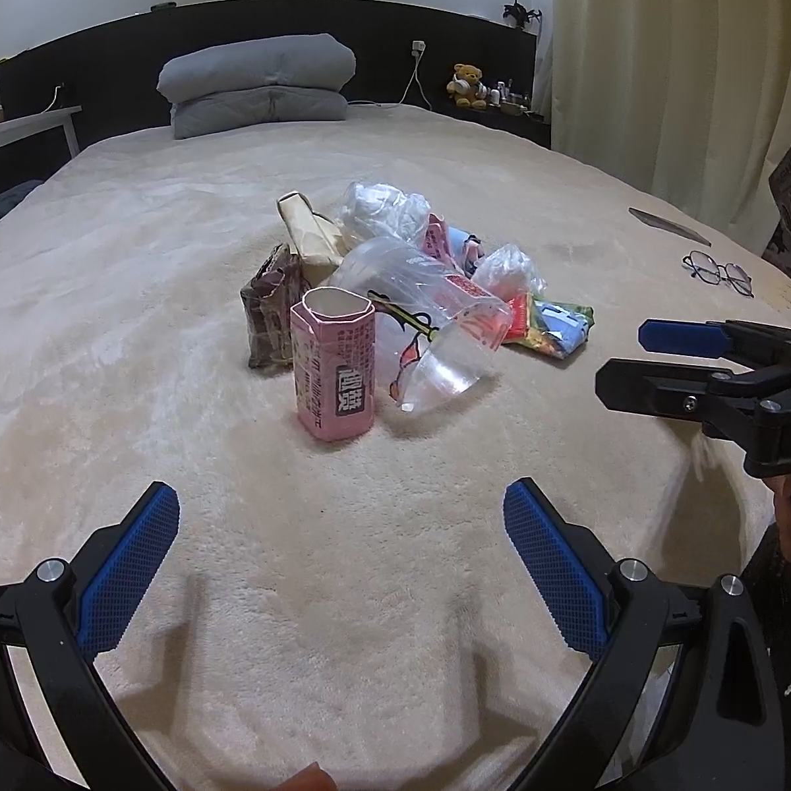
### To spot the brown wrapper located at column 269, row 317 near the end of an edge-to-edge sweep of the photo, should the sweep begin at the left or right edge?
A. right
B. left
A

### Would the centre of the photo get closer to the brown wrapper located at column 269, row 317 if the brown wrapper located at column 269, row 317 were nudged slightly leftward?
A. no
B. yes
A

